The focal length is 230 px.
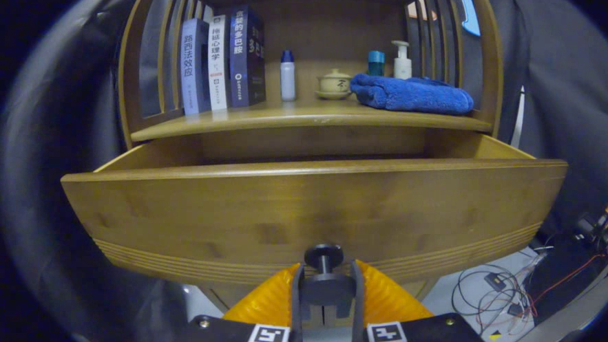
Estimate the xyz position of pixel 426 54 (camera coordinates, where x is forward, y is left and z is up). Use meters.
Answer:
(0.407, -0.277, 0.325)

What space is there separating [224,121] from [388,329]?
27.4 cm

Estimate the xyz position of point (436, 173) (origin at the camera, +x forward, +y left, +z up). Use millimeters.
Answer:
(129, -86, -1)

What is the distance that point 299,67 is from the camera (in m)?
0.541

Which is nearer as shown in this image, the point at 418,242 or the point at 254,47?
the point at 418,242

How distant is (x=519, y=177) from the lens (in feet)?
0.417

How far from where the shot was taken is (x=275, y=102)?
1.572 ft

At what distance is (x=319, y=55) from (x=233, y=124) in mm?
416

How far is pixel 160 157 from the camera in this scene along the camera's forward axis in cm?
29.1

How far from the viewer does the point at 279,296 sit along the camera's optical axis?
0.320 feet

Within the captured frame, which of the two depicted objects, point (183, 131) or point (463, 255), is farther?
point (183, 131)

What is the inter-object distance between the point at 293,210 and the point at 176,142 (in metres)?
0.300

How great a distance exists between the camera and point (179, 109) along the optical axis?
0.391 meters

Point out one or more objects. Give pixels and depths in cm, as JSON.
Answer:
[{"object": "small white bottle", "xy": [288, 76], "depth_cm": 46.0}, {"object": "teal-capped jar", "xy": [376, 62], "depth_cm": 45.5}, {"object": "wooden drawer", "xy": [310, 215], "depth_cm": 14.2}, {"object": "folded blue towel", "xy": [414, 95], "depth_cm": 27.7}, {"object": "lidded teacup", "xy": [334, 84], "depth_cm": 45.3}]

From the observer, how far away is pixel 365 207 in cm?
14.0

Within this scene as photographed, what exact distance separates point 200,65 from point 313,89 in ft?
0.992

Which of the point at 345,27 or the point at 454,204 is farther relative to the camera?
the point at 345,27

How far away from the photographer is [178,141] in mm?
344
